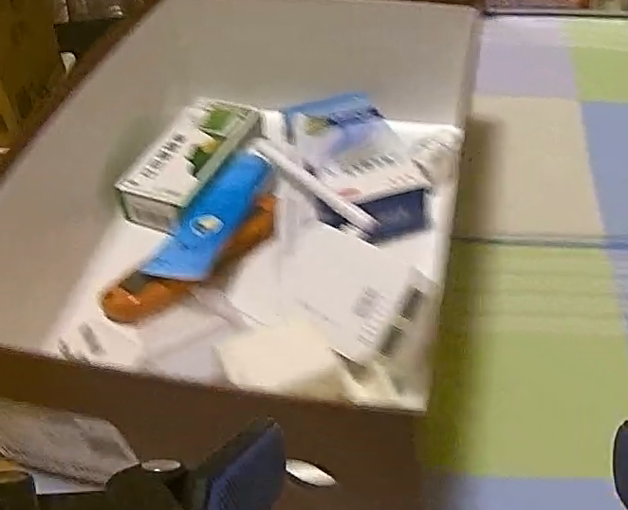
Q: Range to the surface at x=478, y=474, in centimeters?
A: 33.6 cm, roughly.
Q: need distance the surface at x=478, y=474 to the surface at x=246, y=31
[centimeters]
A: Around 36.4 cm, point to point.
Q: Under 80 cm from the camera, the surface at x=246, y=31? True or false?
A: True.
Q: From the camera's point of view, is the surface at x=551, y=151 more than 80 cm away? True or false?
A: False.
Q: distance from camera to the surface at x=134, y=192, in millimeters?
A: The surface at x=134, y=192 sits about 468 mm away.
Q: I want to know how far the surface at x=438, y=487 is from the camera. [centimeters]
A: 33.3 cm or so.
